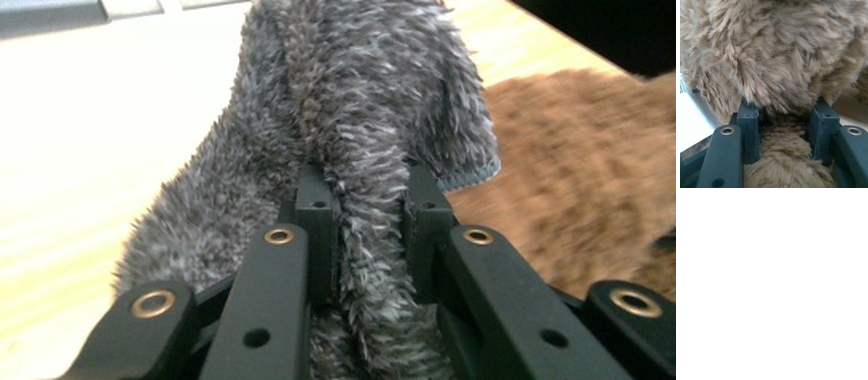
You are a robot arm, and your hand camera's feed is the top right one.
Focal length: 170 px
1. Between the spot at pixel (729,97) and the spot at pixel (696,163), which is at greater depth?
The spot at pixel (729,97).
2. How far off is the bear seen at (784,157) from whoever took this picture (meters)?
0.075 meters.
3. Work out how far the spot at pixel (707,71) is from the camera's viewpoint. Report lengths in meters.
0.086 meters.
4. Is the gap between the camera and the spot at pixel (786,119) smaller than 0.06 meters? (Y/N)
N.
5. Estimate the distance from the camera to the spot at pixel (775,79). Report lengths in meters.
0.076 meters.
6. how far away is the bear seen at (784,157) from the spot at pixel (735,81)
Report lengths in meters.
0.040 meters.
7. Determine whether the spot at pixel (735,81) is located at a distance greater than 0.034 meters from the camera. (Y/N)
Y.
